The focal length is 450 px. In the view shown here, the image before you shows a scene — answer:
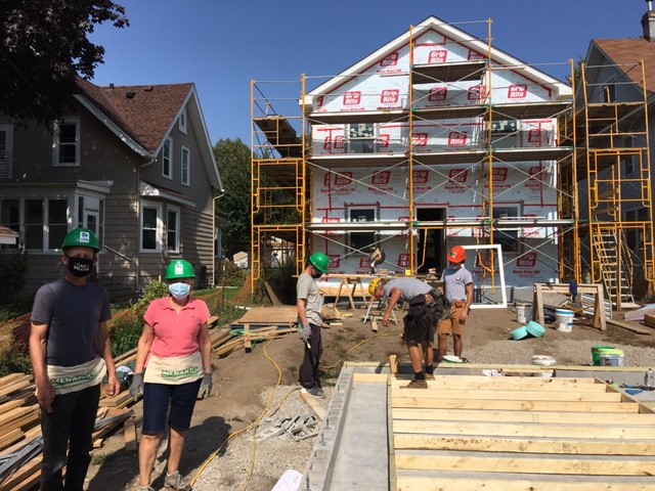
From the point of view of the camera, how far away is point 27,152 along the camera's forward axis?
16.3 meters

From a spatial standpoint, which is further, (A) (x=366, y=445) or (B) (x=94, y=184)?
(B) (x=94, y=184)

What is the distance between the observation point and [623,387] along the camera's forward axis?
5957 mm

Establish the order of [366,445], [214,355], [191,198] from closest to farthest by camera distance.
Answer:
[366,445]
[214,355]
[191,198]

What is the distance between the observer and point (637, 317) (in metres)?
11.3

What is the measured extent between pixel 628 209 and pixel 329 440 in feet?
61.7

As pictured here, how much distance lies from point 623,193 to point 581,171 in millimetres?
3026

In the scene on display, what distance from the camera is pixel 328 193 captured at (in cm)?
1659

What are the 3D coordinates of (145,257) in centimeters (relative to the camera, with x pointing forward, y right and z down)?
(1661, -672, 44)

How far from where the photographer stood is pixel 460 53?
16.2 meters

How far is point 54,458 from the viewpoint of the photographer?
321cm

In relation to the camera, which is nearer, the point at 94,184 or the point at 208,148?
the point at 94,184

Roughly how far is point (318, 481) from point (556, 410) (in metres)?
2.98

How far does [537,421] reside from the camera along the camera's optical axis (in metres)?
4.48

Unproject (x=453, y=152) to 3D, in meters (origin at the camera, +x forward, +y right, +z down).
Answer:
(14.85, 4.18, -3.06)

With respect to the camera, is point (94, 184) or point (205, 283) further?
point (205, 283)

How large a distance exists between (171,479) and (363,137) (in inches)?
560

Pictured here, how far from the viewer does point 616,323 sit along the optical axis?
35.2ft

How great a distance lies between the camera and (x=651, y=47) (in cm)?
1925

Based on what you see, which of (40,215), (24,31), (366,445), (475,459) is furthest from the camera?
(40,215)

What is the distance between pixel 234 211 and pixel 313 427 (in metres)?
31.9

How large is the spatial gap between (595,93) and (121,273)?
22275mm

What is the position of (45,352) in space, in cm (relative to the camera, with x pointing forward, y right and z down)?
(319, -200, 76)
